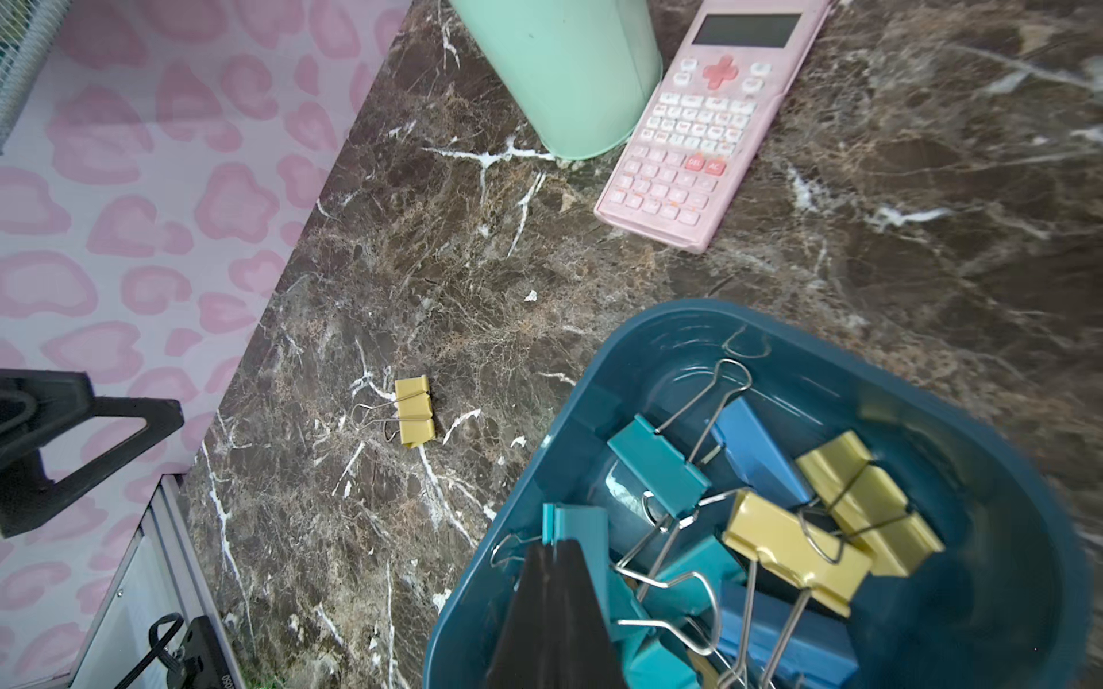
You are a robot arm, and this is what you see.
farther one between the yellow clip at (863, 498) and the calculator at (714, 104): the calculator
true width of the yellow clip at (863, 498): 0.03 metres
the teal clip at (645, 451) distance to camera: 0.21 metres
